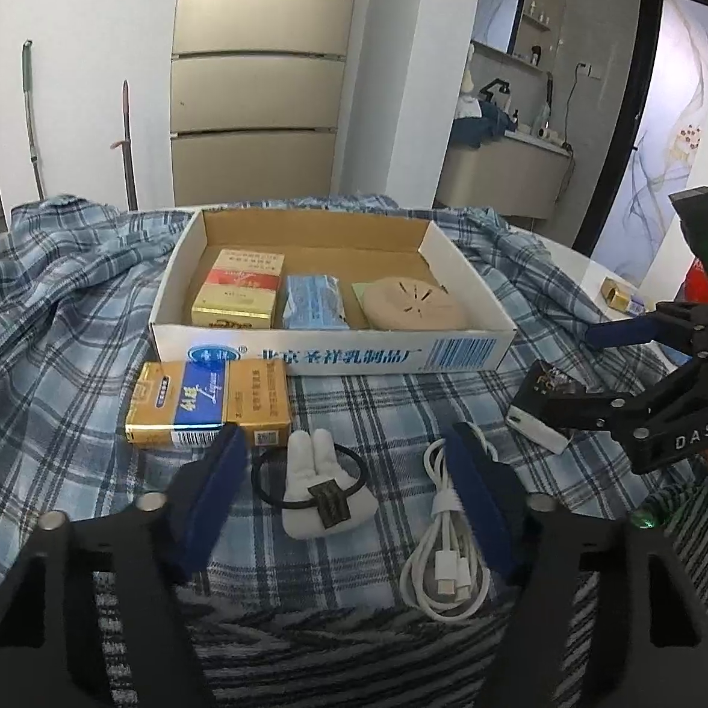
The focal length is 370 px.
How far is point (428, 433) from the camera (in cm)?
21.3
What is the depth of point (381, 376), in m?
0.25
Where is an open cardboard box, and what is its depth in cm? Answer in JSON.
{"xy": [335, 359], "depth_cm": 22.4}
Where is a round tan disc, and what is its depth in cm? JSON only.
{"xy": [416, 305], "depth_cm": 26.9}
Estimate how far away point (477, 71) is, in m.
1.47
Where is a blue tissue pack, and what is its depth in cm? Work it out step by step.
Position in the image: (313, 302)
Opposite edges: (287, 302), (342, 302)
Span in the image = 342 - 287 = 55 px
True span: about 3.9 cm
Distance = focal length * true span / span in the image = 370 * 3.9 / 55 = 26.2 cm
